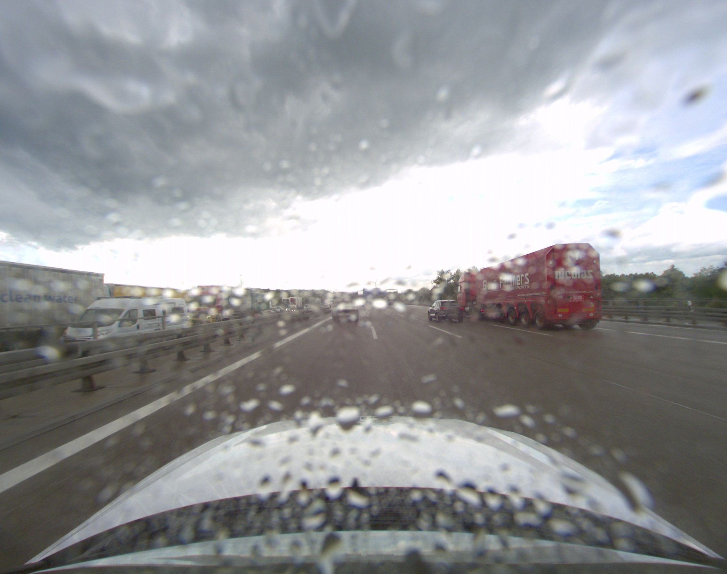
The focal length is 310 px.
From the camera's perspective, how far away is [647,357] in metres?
7.64

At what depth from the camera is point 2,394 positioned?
3640mm

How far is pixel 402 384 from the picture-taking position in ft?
18.0

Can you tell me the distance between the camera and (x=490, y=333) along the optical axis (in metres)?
13.4

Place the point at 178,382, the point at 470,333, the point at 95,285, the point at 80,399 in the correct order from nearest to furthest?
the point at 80,399 → the point at 178,382 → the point at 470,333 → the point at 95,285

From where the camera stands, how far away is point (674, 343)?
9.55 metres

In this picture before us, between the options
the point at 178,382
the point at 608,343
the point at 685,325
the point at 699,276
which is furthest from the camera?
the point at 699,276

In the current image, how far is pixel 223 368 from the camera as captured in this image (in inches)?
275

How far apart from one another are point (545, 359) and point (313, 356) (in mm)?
5892

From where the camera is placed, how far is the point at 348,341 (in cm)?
1144

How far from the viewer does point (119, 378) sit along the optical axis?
5725mm

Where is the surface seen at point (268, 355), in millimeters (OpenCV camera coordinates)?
(-2681, 1913, 8603)

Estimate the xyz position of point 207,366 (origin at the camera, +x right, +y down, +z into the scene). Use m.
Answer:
(-3.64, 1.85, 7.14)

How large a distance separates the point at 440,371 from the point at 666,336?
10.7 m

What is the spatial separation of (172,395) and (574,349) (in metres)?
9.90

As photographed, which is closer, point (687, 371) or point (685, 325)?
point (687, 371)

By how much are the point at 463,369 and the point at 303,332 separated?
395 inches

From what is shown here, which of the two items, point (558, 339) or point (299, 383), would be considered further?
point (558, 339)

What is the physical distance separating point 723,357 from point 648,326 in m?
9.46

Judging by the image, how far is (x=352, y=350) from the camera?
9301 mm

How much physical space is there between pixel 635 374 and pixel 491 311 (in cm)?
1621

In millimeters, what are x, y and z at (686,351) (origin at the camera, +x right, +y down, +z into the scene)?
(8514, 1696, 8091)

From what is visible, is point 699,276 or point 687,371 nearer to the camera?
point 687,371
